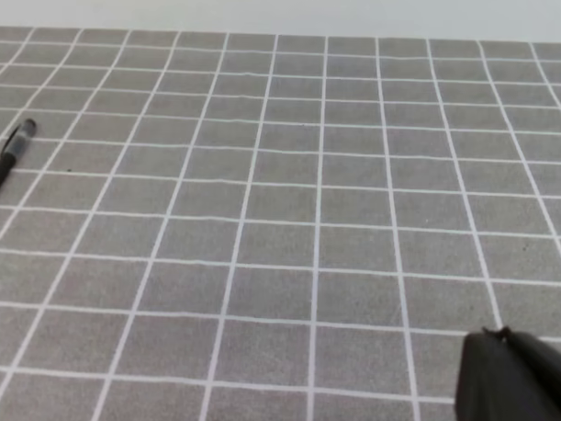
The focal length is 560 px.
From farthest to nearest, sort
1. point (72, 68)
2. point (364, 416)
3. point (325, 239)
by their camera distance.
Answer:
point (72, 68)
point (325, 239)
point (364, 416)

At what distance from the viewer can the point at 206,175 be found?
17.10 inches

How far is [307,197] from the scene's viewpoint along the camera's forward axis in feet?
1.369

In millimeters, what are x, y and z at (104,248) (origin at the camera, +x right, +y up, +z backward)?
(-117, -25, -369)

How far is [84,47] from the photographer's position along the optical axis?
0.600m

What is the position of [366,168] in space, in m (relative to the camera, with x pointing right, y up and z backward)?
(0.069, 0.033, -0.448)

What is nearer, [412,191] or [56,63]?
[412,191]

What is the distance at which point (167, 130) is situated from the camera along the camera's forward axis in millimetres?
481

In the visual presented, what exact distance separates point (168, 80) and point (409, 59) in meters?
0.251

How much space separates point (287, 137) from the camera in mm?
479

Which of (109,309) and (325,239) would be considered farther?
(325,239)

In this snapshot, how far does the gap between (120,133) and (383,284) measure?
0.260 meters

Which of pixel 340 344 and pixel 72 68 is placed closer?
pixel 340 344

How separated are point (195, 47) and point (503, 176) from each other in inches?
13.62

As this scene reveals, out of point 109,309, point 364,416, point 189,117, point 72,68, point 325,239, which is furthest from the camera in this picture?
point 72,68

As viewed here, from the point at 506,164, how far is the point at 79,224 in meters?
0.332

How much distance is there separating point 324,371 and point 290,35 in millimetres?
438

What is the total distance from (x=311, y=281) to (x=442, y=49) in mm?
377

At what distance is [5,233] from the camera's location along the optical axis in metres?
0.379

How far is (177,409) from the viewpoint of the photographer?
283mm

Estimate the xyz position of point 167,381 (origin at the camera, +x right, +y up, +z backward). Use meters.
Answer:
(-0.060, -0.091, -0.296)

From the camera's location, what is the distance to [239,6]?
62.2cm

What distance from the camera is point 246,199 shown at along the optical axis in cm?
41.3
